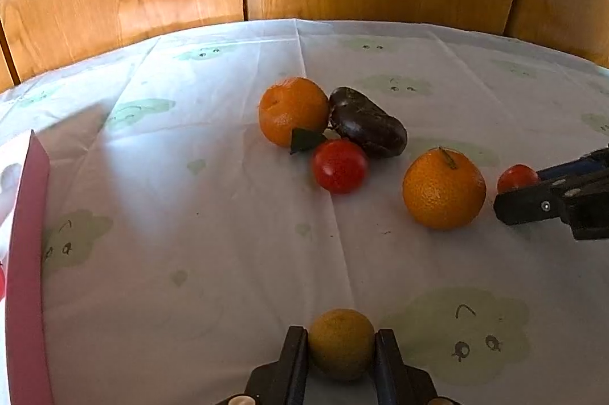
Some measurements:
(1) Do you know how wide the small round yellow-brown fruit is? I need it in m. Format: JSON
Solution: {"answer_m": 0.021}
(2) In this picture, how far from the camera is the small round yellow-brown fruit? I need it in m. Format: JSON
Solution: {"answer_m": 0.107}
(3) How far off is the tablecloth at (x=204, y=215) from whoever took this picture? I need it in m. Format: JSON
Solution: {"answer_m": 0.159}
